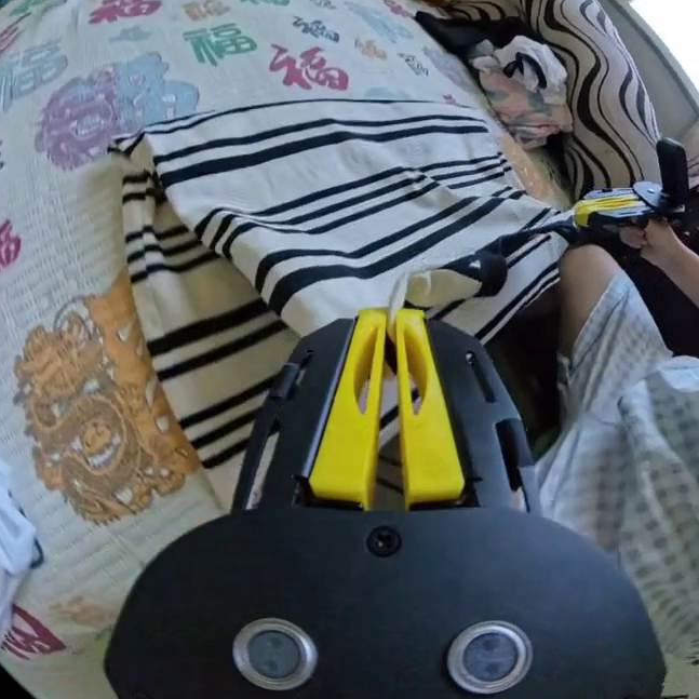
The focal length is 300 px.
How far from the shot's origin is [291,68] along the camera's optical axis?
1.035 feet

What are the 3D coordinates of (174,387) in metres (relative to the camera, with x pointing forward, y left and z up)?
(0.228, 0.142, -0.034)

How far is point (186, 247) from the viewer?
24.6 cm

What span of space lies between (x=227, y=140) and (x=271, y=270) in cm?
19.1

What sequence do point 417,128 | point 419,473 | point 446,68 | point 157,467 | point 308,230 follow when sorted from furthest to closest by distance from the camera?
point 446,68
point 417,128
point 308,230
point 157,467
point 419,473

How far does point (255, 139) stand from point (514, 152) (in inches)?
22.80

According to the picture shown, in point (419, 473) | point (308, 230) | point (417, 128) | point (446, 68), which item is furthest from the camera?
point (446, 68)

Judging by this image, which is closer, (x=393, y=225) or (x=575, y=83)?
(x=393, y=225)

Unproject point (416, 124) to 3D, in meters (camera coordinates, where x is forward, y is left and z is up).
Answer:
(0.384, -0.097, 0.353)

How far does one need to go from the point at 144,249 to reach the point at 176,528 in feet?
0.77

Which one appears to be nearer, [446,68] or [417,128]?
[417,128]

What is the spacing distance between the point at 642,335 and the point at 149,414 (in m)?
0.71

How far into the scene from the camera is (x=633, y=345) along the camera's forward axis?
378 millimetres

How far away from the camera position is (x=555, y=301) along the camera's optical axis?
1.810 feet

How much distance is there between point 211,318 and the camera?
9.76 inches

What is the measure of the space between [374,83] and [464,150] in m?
0.19

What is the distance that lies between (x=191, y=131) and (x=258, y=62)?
17.5 cm

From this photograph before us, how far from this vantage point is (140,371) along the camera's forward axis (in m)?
0.22

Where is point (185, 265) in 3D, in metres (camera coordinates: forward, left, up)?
(0.244, 0.149, 0.069)

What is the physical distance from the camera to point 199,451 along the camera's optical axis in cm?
22.7

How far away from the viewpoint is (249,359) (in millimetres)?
256

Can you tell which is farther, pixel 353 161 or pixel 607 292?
pixel 607 292

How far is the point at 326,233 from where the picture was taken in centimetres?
29.0
